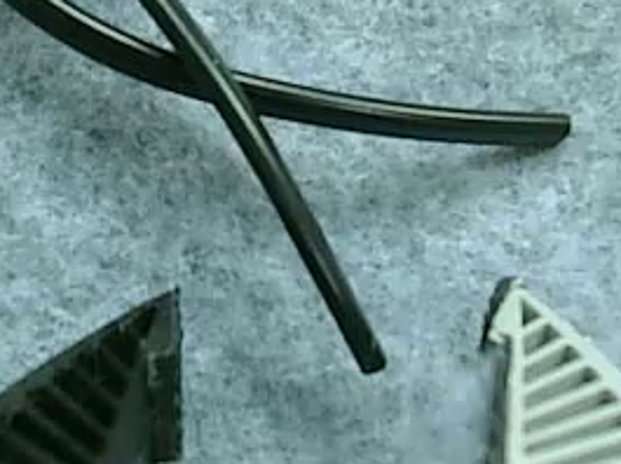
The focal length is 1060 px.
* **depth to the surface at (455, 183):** 13 centimeters
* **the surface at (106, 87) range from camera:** 13 centimeters
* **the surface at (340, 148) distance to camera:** 13 centimeters
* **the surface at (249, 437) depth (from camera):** 13 centimeters
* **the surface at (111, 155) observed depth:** 13 centimeters
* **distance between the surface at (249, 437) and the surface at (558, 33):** 6 centimeters
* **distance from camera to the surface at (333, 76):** 13 centimeters
